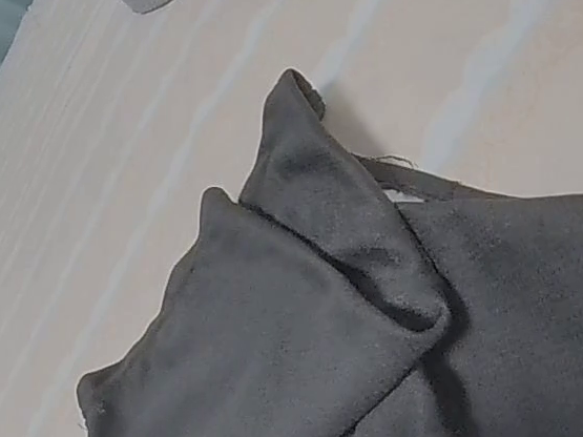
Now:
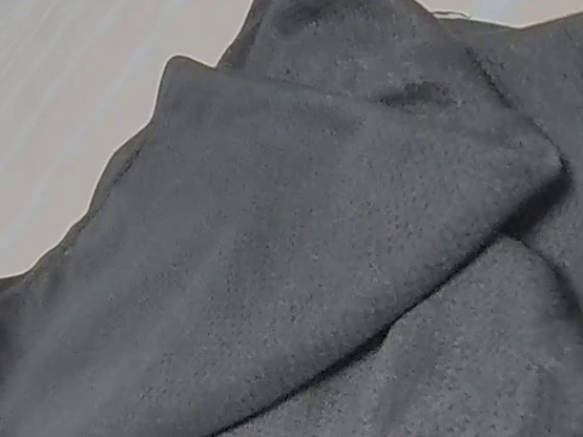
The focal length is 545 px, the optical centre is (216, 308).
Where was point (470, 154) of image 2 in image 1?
[392, 328]
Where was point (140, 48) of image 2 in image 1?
[181, 151]
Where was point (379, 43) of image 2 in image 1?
[345, 205]
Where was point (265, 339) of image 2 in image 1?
[285, 436]
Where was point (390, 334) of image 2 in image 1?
[355, 433]
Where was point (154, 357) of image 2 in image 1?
out of view
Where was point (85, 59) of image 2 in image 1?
[136, 151]
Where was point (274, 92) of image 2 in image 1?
[281, 249]
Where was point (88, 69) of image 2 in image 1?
[141, 163]
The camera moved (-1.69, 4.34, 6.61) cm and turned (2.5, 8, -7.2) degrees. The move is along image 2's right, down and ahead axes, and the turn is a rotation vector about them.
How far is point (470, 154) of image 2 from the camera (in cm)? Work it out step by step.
Same point in image 1: (392, 328)
Lens distortion: too large to triangulate
Depth by eye: about 8.7 cm
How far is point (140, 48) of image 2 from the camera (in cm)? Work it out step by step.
Same point in image 1: (181, 151)
Lens distortion: too large to triangulate
Depth by eye: about 25.1 cm
